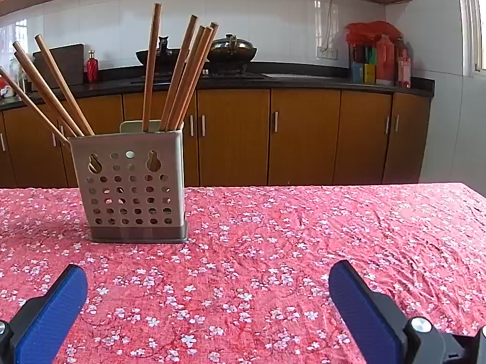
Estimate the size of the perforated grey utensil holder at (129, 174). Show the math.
Physical size ≈ 14.7 cm
Opposite edges: (125, 122), (131, 240)
Apparent size = √((131 − 125)² + (240 − 122)²) = 118 px
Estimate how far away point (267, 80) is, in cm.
137.5
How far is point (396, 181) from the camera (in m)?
1.625
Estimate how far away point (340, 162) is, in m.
1.550
